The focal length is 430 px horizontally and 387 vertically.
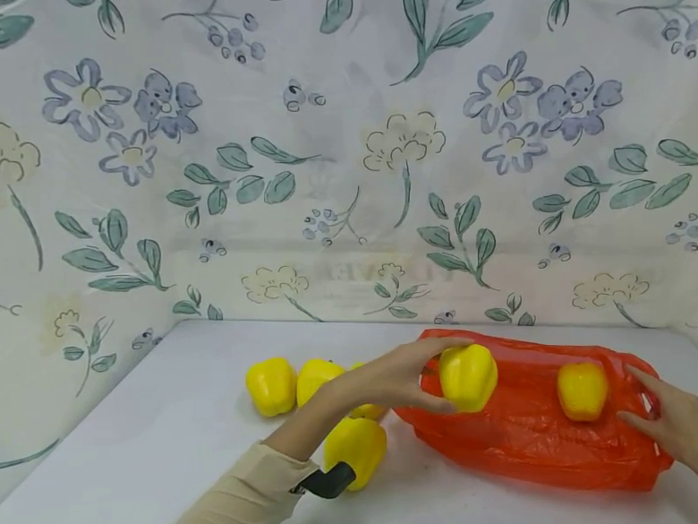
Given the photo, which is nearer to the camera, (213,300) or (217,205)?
(217,205)

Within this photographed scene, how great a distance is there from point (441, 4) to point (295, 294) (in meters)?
0.572

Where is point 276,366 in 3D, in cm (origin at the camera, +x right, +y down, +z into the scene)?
(-10.6, 17.5, 67.0)

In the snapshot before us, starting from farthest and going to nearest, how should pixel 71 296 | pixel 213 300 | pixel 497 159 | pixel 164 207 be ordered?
pixel 213 300
pixel 164 207
pixel 71 296
pixel 497 159

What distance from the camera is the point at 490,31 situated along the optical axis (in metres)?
0.541

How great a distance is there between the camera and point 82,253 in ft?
2.377

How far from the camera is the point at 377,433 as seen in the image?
0.550 meters

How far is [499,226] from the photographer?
2.241 ft

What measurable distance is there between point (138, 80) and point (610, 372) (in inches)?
31.94

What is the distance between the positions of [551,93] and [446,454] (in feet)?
1.858

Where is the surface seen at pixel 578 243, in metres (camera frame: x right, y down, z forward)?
(0.382, -0.034, 0.660)

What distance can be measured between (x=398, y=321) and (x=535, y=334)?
0.270 metres

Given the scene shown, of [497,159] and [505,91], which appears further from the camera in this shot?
[497,159]

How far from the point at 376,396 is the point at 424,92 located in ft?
1.509

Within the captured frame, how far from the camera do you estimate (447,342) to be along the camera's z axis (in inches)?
19.71

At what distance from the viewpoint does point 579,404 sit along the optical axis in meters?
0.541

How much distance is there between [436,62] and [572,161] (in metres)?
0.256

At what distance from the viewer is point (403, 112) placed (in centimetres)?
62.3

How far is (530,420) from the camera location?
1.880 feet

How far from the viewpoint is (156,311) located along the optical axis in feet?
2.825

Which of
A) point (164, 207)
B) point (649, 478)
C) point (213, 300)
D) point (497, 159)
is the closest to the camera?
point (649, 478)

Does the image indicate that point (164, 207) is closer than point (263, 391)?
No

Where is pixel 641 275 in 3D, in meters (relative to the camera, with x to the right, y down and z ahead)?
(0.502, 0.027, 0.661)
